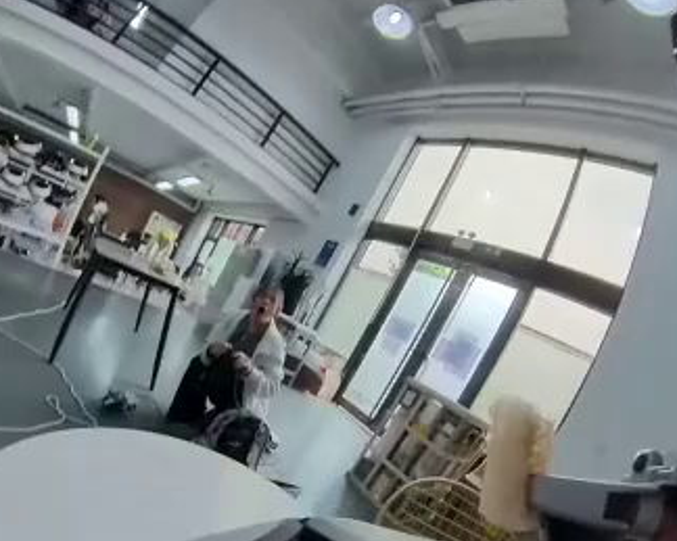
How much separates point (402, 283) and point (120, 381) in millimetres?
3178

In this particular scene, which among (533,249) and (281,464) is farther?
(533,249)

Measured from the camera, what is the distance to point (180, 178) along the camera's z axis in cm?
504.7

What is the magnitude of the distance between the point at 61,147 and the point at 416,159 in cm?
438.0

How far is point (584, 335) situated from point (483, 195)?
76.14 inches

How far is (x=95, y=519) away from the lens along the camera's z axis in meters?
0.149

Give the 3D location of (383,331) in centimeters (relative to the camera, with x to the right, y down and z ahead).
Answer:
(54.5, 70.5, 375.0)

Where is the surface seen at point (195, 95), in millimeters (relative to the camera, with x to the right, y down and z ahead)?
(-1631, -2224, 3600)

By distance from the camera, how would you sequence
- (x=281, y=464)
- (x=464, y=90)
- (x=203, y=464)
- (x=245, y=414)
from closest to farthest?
(x=203, y=464)
(x=245, y=414)
(x=281, y=464)
(x=464, y=90)

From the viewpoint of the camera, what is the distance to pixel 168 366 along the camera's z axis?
2093 mm

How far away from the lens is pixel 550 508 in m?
0.154

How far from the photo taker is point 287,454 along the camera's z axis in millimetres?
1800

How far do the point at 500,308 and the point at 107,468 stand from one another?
3.546 metres

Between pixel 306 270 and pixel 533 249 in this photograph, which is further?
pixel 306 270

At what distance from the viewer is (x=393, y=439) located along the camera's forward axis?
189.0cm

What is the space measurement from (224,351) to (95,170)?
10.186 ft

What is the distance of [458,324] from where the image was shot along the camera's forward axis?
3339 mm

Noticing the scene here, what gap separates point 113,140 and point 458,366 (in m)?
5.557

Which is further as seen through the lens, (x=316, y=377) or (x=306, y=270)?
(x=306, y=270)

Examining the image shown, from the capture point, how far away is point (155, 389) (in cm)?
162.9

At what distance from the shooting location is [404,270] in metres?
3.917

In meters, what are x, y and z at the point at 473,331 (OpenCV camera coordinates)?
(1.426, 0.581, 3.226)

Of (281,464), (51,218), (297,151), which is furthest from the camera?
(297,151)
